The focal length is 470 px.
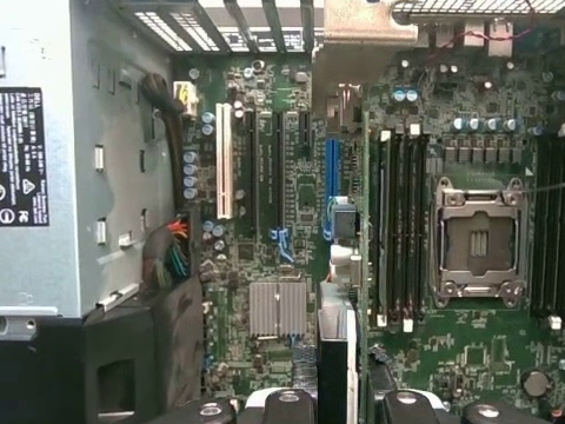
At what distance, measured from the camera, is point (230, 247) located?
1.209ft

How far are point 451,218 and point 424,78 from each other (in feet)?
0.359

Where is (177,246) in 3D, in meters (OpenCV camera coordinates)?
(-0.074, 0.024, 0.333)

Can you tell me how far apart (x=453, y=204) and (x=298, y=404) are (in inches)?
11.06

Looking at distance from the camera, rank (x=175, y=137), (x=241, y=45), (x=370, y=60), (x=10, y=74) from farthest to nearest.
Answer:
(x=175, y=137), (x=241, y=45), (x=10, y=74), (x=370, y=60)

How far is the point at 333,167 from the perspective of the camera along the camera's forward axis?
35.3 cm

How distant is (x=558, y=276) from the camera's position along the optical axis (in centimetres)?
34.8

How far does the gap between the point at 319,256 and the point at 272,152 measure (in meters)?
0.088

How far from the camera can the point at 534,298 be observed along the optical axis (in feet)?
1.148

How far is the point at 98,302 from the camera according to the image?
0.245 metres

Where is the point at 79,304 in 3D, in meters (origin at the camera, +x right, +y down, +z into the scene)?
(-0.097, 0.044, 0.228)

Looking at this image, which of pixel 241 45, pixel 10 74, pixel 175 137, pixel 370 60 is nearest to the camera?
pixel 370 60

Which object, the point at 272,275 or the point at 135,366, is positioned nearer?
the point at 135,366

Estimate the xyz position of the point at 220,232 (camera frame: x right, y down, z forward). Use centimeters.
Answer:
(-4.7, 1.6, 36.2)

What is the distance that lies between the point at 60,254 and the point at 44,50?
0.311ft

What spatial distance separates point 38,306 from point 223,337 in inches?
6.72

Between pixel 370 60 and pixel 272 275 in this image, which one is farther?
pixel 272 275

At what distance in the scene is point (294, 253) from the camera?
365 millimetres

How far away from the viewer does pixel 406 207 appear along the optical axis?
35.3 centimetres

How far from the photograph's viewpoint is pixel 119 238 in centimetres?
27.3

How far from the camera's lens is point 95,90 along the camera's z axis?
0.802ft

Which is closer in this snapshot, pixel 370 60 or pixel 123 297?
pixel 370 60

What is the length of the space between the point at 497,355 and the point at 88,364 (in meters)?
0.299
